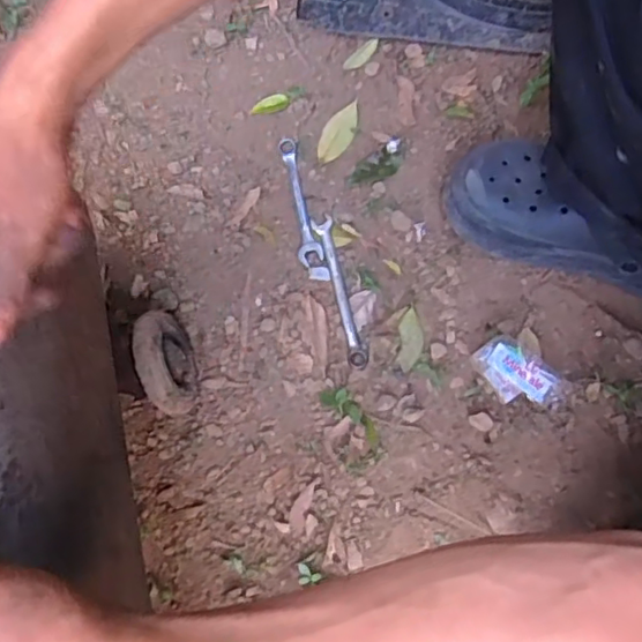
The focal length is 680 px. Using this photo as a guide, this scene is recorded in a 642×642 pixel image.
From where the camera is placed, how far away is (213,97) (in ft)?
2.474

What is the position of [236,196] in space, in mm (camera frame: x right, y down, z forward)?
(-89, -133, 716)

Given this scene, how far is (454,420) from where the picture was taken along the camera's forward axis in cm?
62.7

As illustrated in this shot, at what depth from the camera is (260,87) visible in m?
0.751

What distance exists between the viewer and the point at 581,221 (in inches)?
23.11

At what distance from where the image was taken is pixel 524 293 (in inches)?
25.86

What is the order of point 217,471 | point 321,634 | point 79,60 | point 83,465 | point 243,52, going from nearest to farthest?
1. point 321,634
2. point 79,60
3. point 83,465
4. point 217,471
5. point 243,52

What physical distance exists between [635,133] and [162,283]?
45.9 cm

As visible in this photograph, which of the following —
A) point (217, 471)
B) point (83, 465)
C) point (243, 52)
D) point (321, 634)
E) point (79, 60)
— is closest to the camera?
point (321, 634)

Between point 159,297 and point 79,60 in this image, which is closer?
point 79,60

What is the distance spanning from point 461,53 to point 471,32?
0.083ft

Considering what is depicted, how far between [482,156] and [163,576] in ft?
1.567

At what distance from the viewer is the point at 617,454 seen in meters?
0.603

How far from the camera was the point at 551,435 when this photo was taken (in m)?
0.615

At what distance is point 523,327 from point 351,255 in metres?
0.183

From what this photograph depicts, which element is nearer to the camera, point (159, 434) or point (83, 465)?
point (83, 465)

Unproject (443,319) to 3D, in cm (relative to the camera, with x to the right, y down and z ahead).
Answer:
(12.0, -0.3, 65.6)

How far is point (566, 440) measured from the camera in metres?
0.613

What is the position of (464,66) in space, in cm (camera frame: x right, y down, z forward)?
(16.0, -28.3, 73.2)

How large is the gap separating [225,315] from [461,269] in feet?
0.787

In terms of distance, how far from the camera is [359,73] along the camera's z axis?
745 mm

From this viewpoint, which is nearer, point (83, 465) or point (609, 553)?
point (609, 553)

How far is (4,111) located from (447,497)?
0.468m
